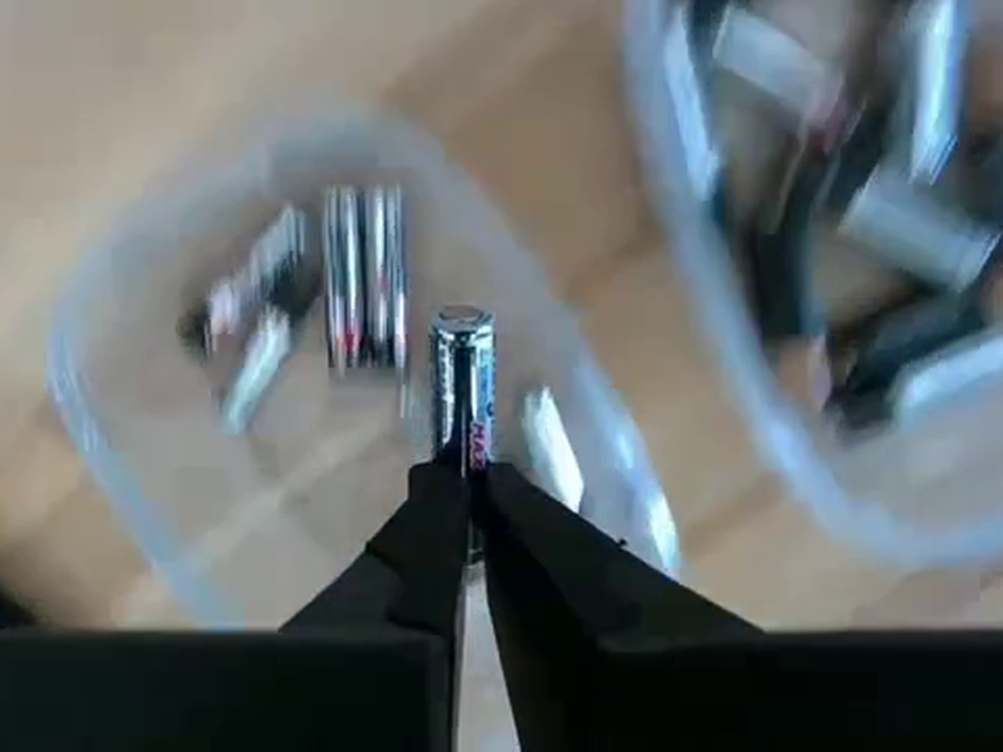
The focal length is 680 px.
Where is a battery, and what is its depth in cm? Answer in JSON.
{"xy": [343, 278], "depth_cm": 16.8}
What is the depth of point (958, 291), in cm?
15.7
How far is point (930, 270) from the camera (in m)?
0.157
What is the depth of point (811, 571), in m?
0.191
